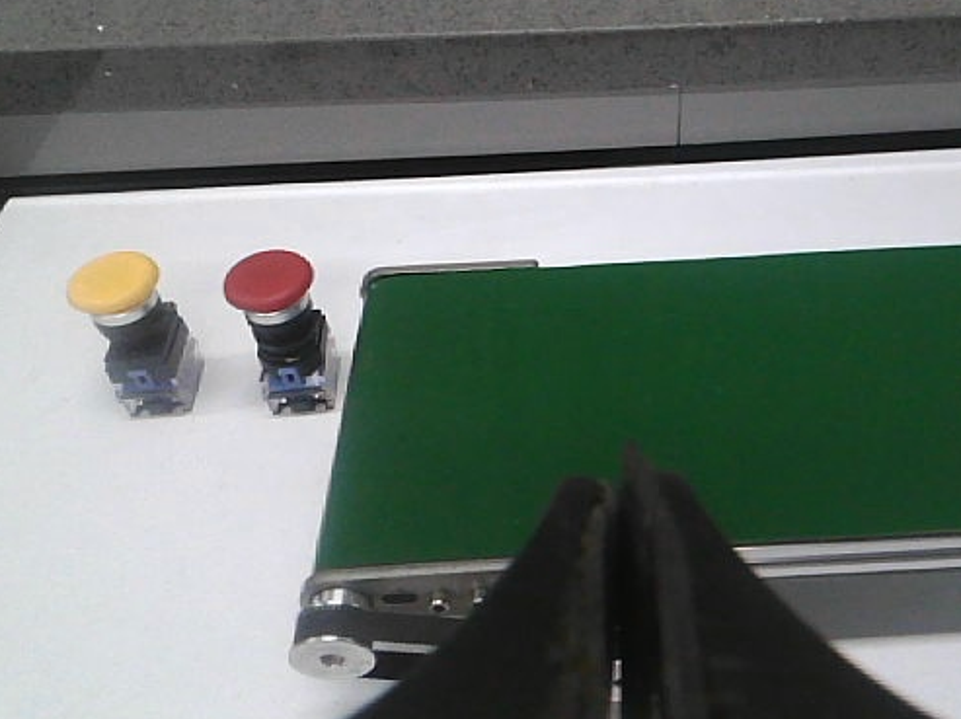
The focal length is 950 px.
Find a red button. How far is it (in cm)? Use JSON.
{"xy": [268, 281], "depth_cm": 42.2}
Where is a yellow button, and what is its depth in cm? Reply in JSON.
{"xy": [115, 283], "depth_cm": 42.2}
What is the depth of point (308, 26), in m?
0.538
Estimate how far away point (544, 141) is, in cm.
59.5
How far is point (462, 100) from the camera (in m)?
0.566
